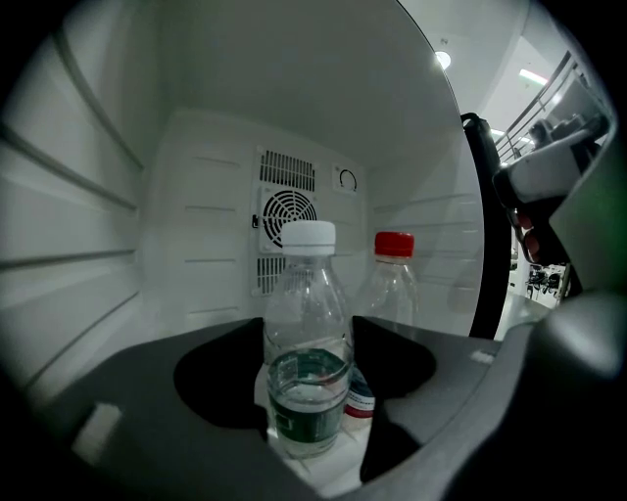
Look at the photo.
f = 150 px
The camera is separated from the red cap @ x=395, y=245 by 0.10 meters.
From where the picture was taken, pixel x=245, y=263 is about 0.17 meters away.
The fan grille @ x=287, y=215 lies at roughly 0.19 meters from the camera.
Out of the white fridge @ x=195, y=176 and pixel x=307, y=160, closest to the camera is the white fridge @ x=195, y=176.
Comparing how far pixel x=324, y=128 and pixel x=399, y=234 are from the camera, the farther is pixel x=324, y=128.
